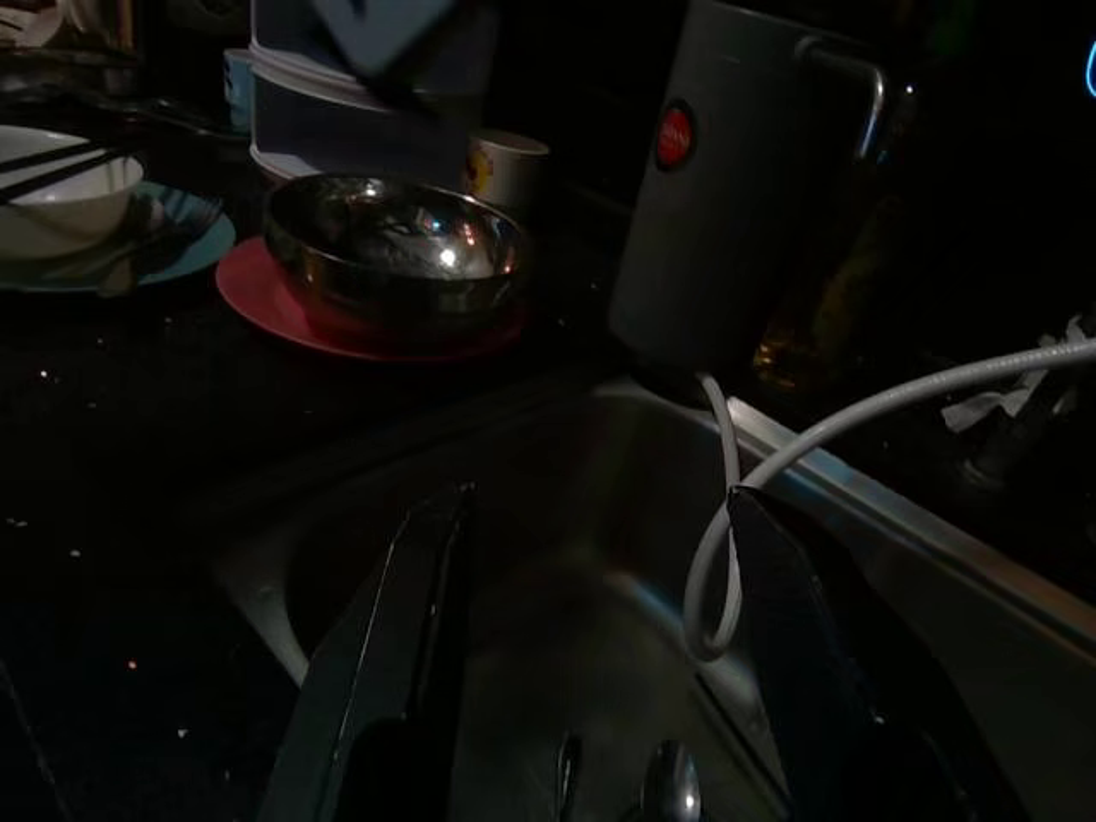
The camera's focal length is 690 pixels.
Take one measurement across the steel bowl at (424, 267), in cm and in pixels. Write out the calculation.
True size ≈ 15.4 cm
Opposite edges: (266, 242), (525, 283)
Size in the image = √((525 - 266)² + (283 - 242)²) = 262 px
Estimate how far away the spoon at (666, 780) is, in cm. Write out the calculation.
True size ≈ 3.5 cm
Opposite edges: (644, 780), (697, 780)
Size in the image = 697 - 644 = 53 px
Distance = focal length × true size / size in the image = 690 × 3.5 / 53 = 45.6 cm
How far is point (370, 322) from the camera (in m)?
0.410
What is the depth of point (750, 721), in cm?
52.2
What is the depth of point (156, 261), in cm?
47.2
